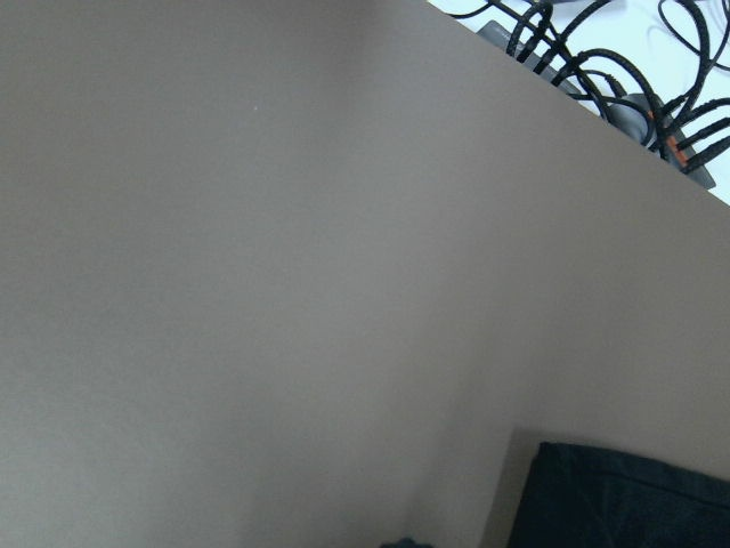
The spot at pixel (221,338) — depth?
8.9 inches
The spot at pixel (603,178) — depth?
12.7 inches
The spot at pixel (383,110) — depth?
11.6 inches
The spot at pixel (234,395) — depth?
8.7 inches
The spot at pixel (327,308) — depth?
9.6 inches
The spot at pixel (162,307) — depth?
8.8 inches
